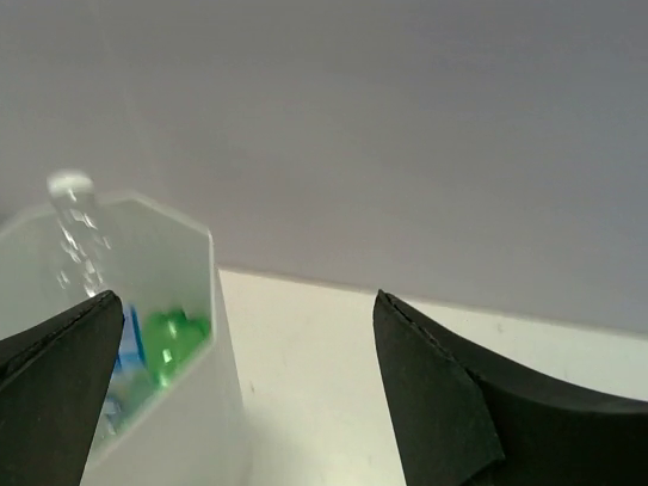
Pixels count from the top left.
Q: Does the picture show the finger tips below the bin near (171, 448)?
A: No
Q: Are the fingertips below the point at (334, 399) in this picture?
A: No
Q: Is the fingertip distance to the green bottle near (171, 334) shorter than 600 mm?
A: Yes
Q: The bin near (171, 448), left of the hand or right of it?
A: Left
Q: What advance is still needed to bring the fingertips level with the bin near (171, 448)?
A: 7 mm
